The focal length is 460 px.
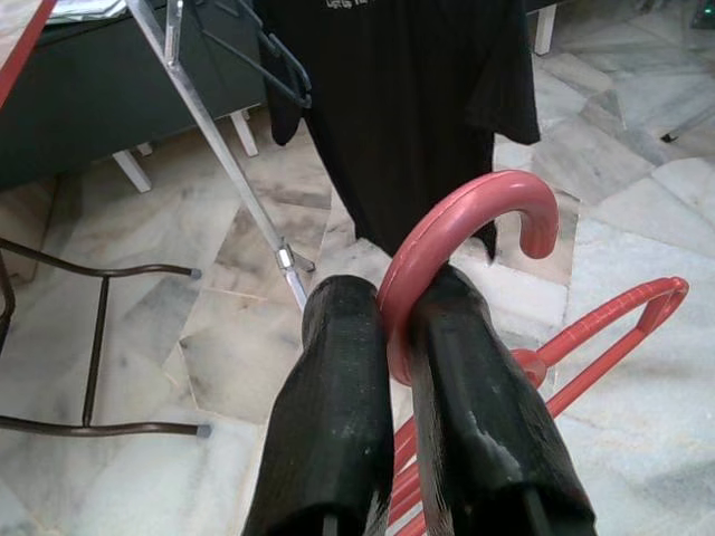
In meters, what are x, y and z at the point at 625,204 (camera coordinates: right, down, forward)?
(0.647, -0.146, 1.099)

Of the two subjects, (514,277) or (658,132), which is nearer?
(514,277)

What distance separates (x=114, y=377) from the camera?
3.388 feet

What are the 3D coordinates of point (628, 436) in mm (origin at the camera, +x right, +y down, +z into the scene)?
(467, 303, 781)

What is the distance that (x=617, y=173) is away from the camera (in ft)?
3.835

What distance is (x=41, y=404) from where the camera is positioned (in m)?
1.007

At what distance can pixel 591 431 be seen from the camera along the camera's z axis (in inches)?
31.32

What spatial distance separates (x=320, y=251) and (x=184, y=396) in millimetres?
474

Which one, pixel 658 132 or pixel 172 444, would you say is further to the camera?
pixel 658 132

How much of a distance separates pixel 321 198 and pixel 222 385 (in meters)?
0.603

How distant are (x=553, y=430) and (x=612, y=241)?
1125 mm

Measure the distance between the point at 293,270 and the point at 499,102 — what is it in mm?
417

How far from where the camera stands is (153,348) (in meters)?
1.068

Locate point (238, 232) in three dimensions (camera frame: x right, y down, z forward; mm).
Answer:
(-356, -90, 1284)

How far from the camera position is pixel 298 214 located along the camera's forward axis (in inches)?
50.66

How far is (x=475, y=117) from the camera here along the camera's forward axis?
1.806 ft

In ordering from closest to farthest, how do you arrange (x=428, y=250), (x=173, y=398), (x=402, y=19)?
1. (x=428, y=250)
2. (x=402, y=19)
3. (x=173, y=398)

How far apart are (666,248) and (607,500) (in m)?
0.581

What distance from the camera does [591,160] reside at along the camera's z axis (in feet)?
3.980

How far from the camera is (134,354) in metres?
1.068

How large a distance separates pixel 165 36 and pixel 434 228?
525 millimetres

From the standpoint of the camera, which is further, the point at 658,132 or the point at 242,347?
the point at 658,132

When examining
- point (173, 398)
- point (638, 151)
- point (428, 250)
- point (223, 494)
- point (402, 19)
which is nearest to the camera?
point (428, 250)
